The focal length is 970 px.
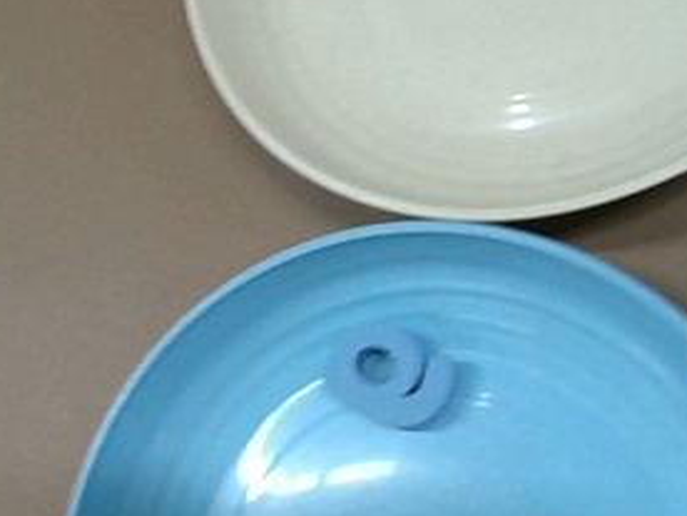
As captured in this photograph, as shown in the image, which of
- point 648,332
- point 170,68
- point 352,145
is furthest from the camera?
point 170,68

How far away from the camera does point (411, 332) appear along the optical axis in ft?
0.87

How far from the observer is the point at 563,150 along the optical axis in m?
0.26

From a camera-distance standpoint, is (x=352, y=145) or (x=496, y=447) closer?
(x=496, y=447)

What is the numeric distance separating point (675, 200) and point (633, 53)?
42mm

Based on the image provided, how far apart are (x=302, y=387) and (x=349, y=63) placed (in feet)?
0.32

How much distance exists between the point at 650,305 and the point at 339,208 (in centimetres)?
10.1

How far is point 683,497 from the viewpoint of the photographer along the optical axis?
0.750ft

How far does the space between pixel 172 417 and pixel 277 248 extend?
6.0cm

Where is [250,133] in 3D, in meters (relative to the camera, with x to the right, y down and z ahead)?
(-0.029, -0.039, 0.308)

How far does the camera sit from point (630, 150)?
0.25 meters

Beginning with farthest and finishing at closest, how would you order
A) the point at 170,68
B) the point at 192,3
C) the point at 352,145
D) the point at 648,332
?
the point at 170,68 → the point at 192,3 → the point at 352,145 → the point at 648,332

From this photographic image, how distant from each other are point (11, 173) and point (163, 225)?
0.222 feet

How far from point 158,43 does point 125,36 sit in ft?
0.04

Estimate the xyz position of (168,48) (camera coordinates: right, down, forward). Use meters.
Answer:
(-0.058, -0.069, 0.327)

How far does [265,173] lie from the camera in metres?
0.30

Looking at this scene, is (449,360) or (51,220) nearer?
(449,360)

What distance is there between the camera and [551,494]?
0.796 feet

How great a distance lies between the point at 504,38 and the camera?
0.28m

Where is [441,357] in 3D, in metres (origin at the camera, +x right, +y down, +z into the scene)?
(0.026, 0.027, 0.257)

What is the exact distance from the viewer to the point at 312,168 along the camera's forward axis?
26.9cm

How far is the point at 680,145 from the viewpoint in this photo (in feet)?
0.80

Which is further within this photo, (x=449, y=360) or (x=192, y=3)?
(x=192, y=3)
